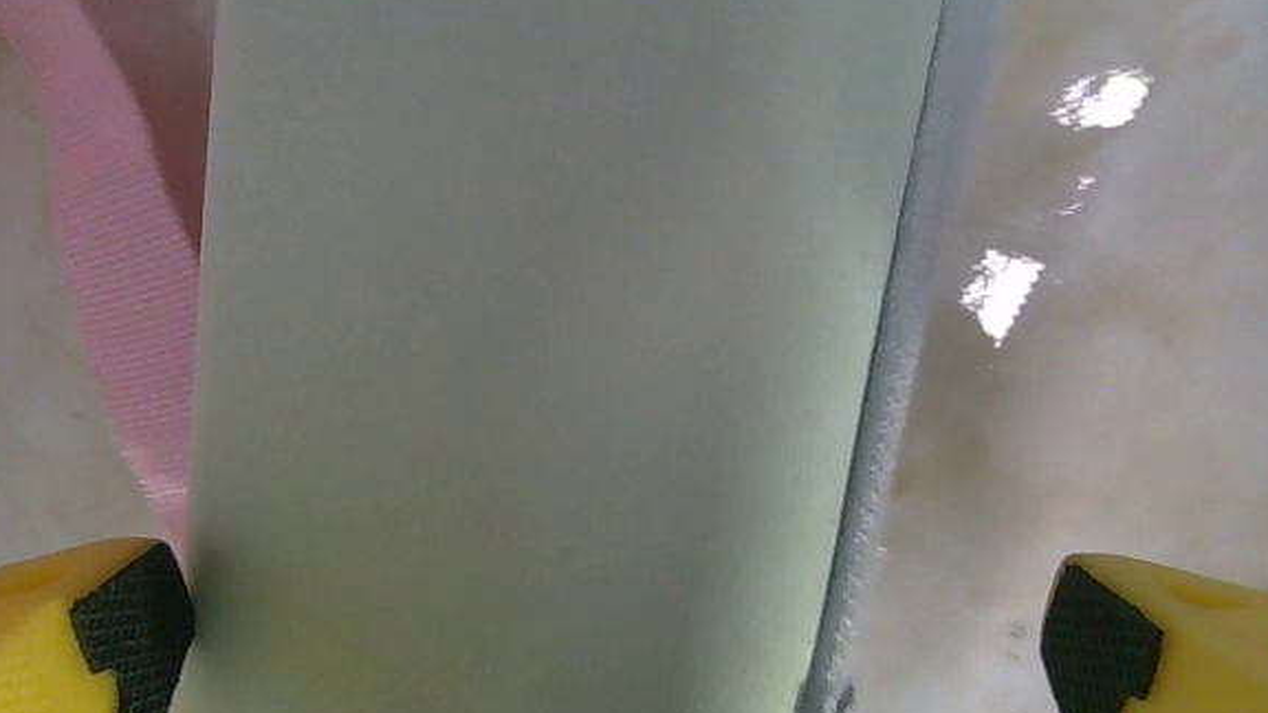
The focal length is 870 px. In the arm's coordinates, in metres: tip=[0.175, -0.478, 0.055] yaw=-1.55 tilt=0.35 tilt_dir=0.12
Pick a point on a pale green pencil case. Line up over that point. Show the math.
Pale green pencil case: at (558, 245)
Spot straight below the gripper: (615, 591)
Offset right in the image ≈ -0.005 m
Offset up in the image ≈ 0.038 m
Image right, in the arm's axes = (cos(yaw), sin(yaw)) = (cos(-1.55), sin(-1.55)) = (0.021, -1.000)
Image up, in the arm's axes = (-sin(yaw), cos(yaw)) = (1.000, 0.021)
Move = offset right × image right + offset up × image up = -0.005 × (0.021, -1.000) + 0.038 × (1.000, 0.021) = (0.038, 0.006) m
New position = tip + move = (0.175, -0.478) + (0.038, 0.006) = (0.213, -0.472) m
Length of the move = √(0.038² + 0.006²) = 0.038 m
Lined up before the move (within 0.02 m)? 0.038 ≥ 0.02, so no
